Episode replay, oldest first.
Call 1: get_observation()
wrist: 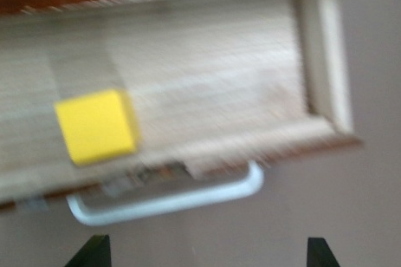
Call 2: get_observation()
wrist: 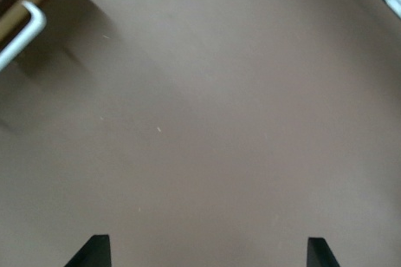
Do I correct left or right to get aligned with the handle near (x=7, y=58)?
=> left
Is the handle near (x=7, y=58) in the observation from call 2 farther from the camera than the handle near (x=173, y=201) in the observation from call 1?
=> yes
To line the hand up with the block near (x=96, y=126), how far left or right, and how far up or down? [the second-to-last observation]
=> left by 9.9 cm, then up by 4.5 cm
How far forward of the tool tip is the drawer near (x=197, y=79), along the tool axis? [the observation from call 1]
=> around 16.7 cm
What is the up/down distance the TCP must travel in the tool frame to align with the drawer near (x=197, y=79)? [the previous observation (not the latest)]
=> up by 8.3 cm
